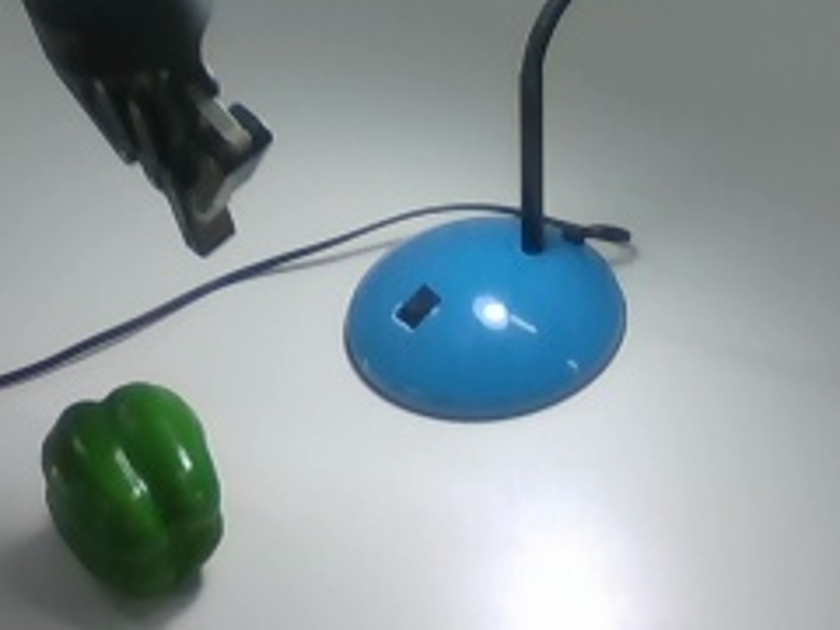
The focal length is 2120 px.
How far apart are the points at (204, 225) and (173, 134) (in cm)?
6.5
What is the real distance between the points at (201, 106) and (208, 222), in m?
0.085
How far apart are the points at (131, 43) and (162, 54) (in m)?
0.015
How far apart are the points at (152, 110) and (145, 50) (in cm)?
4.3
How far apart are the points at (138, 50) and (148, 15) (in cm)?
1.6
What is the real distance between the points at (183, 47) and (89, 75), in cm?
4.0
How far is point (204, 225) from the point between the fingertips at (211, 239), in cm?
2.6
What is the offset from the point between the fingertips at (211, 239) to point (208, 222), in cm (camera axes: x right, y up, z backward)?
0.0, 1.0, 2.5
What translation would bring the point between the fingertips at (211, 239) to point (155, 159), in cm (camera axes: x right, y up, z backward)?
-2.0, 4.0, 5.8
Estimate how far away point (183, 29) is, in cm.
85.5
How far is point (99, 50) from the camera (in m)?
0.845
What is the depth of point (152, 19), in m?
0.843
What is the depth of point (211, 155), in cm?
86.6
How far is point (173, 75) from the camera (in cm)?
86.0
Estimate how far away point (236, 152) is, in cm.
86.5
